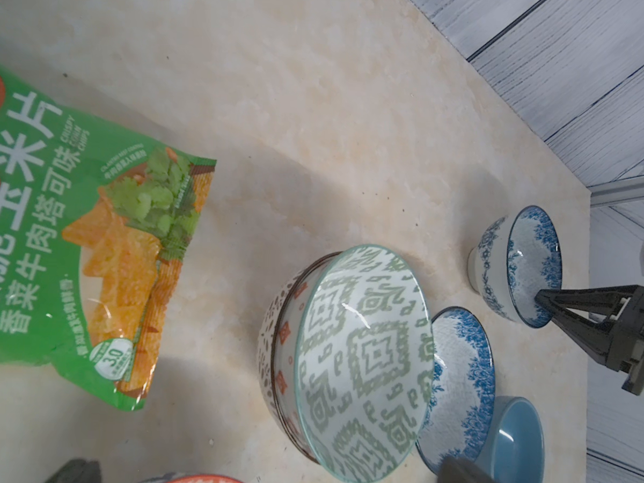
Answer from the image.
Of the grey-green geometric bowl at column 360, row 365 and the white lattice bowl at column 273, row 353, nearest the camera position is the white lattice bowl.
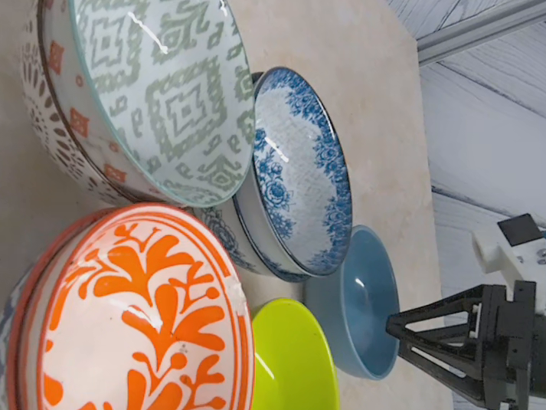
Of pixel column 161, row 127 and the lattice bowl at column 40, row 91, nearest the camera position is the lattice bowl at column 40, row 91.
